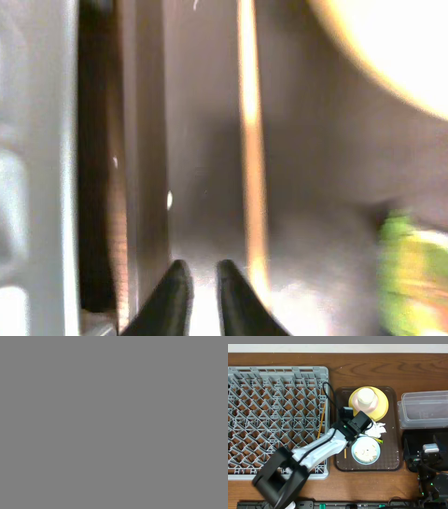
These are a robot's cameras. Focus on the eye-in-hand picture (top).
<question>Does aligning the hand with the wrapper at (430, 272) involve moving right?</question>
<answer>Yes</answer>
<question>how far is the wrapper at (430, 272) in front of gripper along the direction its pointing
Measure in millimeters.</question>
<answer>About 15 millimetres</answer>
